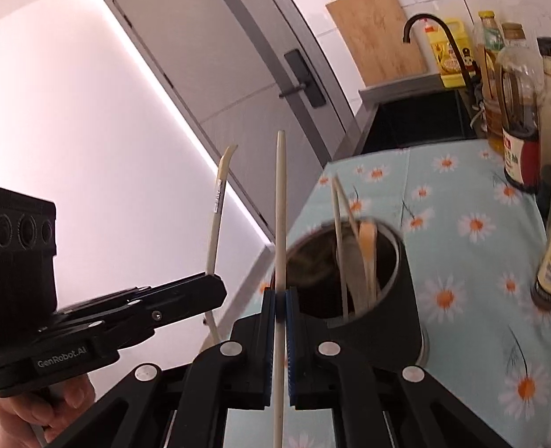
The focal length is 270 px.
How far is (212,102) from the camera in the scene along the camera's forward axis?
4.384ft

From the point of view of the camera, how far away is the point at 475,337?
21.6 cm

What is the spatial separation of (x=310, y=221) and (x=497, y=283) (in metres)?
0.366

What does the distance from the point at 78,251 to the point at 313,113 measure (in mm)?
1307

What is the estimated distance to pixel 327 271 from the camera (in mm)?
240

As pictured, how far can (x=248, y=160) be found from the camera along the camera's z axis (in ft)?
5.061

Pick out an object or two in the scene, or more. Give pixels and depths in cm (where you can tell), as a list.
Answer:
- single pale chopstick (280, 246)
- worktop (471, 273): 27.5 cm
- dark cylindrical holder (387, 304): 15.5 cm
- wooden spoon (367, 242): 20.8 cm

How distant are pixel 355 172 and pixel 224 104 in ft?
3.267

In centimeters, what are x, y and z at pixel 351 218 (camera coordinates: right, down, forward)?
(6.4, -0.5, 22.1)

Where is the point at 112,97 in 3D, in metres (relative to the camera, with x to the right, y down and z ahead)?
(-0.890, -0.697, 1.178)

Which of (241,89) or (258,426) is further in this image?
(241,89)

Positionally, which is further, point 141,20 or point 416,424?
point 141,20

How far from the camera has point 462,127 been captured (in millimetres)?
755

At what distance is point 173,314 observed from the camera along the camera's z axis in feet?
0.415

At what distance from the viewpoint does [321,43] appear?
880 mm

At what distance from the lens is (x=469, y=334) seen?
223 mm

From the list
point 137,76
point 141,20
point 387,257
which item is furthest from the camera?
point 137,76

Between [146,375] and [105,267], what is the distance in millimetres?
1412
